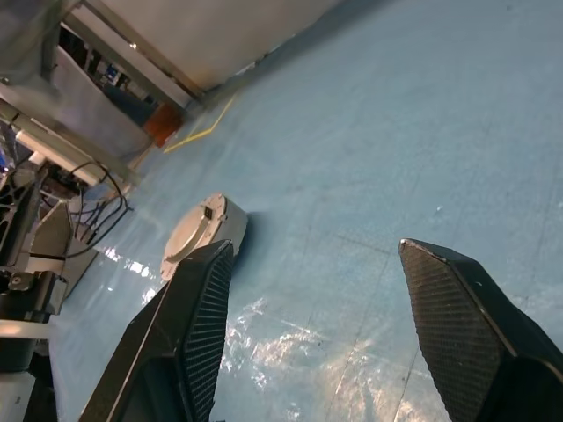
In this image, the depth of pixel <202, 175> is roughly 56.0 cm.
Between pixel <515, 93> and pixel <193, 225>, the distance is 26.1 cm.
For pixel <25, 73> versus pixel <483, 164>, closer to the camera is pixel <483, 164>.
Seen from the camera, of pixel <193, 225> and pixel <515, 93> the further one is pixel <193, 225>.
